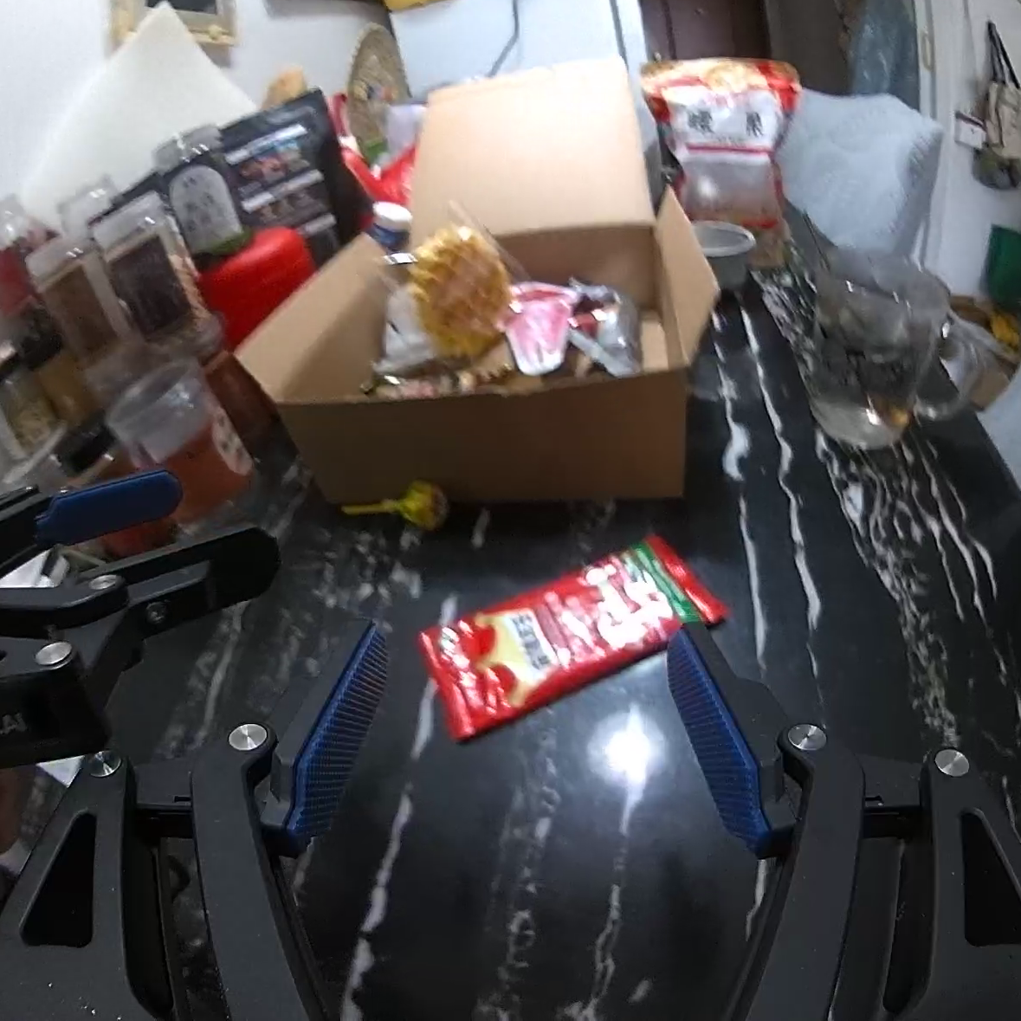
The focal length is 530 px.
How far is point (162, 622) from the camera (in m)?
0.09
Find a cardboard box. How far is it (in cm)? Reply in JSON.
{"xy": [540, 158], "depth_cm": 43.5}
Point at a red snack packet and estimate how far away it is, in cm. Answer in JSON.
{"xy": [517, 655], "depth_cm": 23.6}
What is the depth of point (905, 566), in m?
0.23
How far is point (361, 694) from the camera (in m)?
0.10
